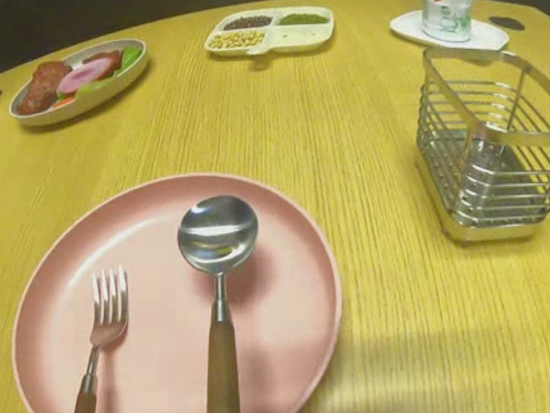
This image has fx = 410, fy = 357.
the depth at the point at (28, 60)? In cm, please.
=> About 68.4 centimeters.
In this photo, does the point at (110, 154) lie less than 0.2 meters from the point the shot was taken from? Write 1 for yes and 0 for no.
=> 0
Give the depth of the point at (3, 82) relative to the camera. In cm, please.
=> About 64.0 centimeters.
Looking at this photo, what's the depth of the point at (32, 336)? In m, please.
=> About 0.213 meters.
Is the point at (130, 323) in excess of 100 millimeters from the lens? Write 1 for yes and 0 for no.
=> 1
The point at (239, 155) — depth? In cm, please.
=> About 33.7 centimeters.
